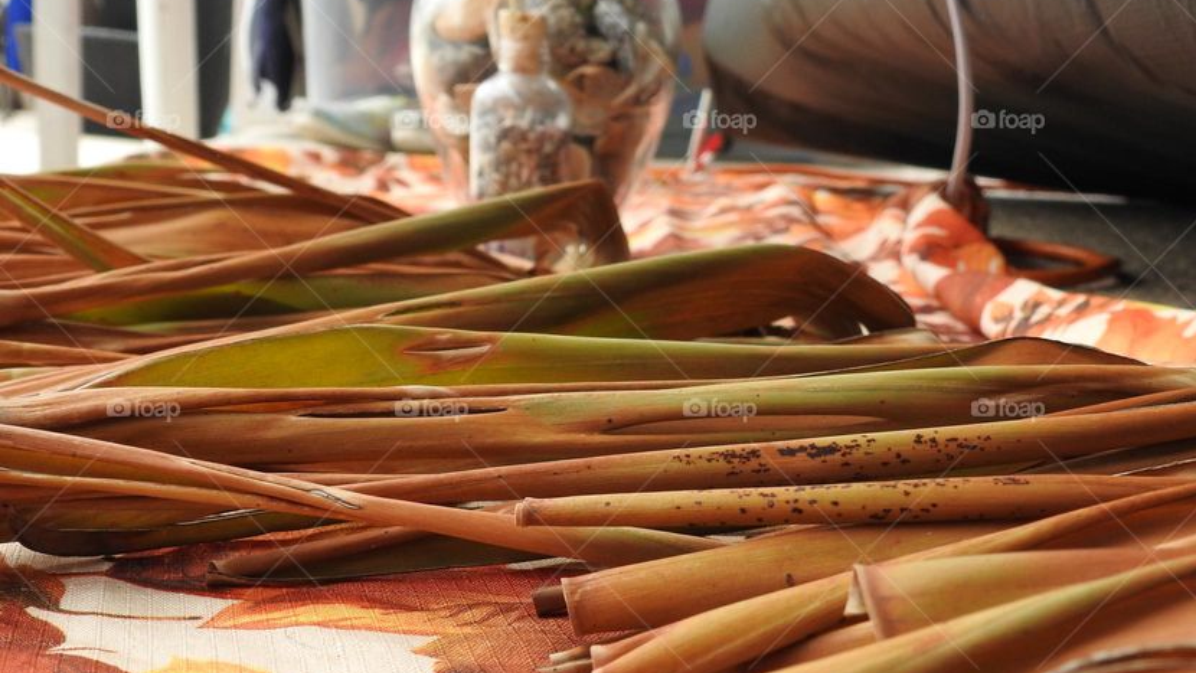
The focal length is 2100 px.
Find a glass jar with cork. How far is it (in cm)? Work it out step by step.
Position in the image: (520, 116)
Edge pixels: (519, 190), (523, 10)
Size in the image = √((523 − 519)² + (190 − 10)²) = 180 px
Physical size ≈ 8.5 cm
Depth = focal length × physical size / size in the image = 2100 × 8.5 / 180 = 99.2 cm
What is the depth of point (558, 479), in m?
0.572
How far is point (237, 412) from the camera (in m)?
0.589
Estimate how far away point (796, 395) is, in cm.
58.6
